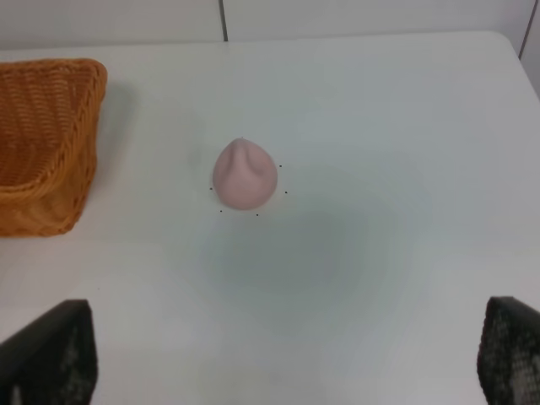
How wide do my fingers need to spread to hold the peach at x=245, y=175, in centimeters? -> 6.6cm
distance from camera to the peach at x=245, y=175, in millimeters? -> 481mm
